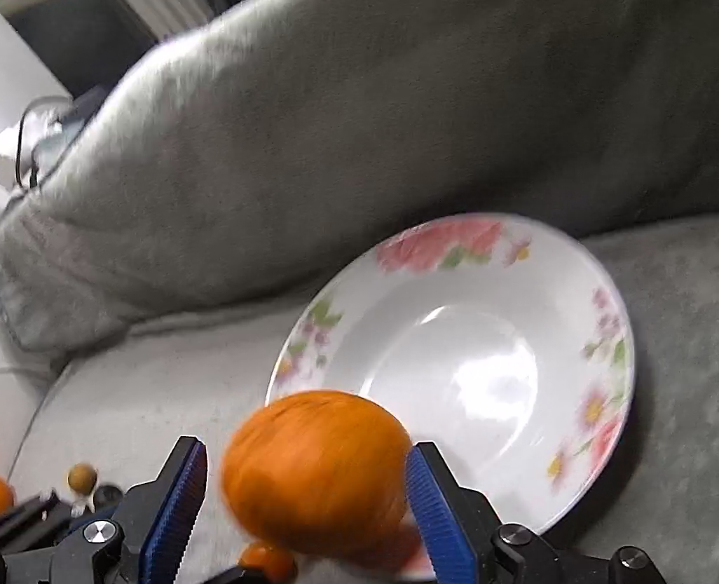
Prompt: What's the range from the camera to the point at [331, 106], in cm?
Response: 20.4

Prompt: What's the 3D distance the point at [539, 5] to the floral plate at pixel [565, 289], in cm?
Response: 13.5

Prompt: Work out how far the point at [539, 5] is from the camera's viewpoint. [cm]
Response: 15.2

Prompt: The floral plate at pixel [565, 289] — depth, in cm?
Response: 19.2

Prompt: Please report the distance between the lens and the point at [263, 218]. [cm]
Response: 25.9

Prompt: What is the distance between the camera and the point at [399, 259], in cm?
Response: 25.4

